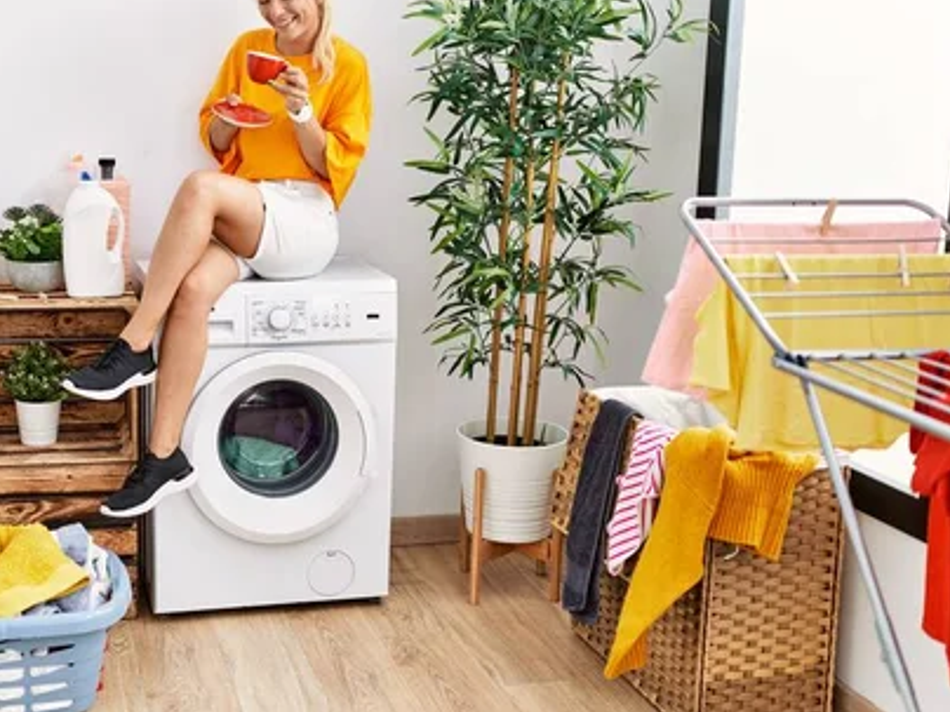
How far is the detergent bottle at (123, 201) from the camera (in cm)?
343.6
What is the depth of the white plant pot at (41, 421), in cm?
331.8
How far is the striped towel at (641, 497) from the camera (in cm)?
283.0
